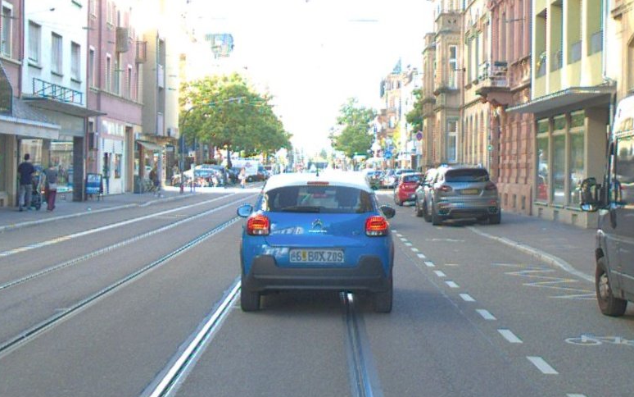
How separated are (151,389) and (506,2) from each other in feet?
141

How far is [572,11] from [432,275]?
64.6 ft

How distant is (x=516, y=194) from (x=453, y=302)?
33042 mm

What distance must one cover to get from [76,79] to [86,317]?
45.5 meters

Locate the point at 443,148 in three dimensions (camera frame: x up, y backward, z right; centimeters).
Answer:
(248, -6840, 656)

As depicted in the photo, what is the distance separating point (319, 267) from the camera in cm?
1382

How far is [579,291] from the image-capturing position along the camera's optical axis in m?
17.8

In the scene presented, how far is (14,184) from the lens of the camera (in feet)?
154

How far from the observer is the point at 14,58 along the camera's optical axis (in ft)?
152

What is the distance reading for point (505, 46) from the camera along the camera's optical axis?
5275 cm

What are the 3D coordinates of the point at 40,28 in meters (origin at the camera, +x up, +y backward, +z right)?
(6.20, -50.89, -10.56)

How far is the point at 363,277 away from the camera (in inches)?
545

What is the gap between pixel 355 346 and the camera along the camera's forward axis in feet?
38.2

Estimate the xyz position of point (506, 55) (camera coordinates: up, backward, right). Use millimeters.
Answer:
(5353, -51572, 7448)

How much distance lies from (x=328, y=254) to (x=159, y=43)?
218 feet

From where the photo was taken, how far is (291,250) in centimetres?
1385

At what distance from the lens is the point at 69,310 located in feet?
48.0

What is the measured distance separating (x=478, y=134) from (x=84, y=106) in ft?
60.3
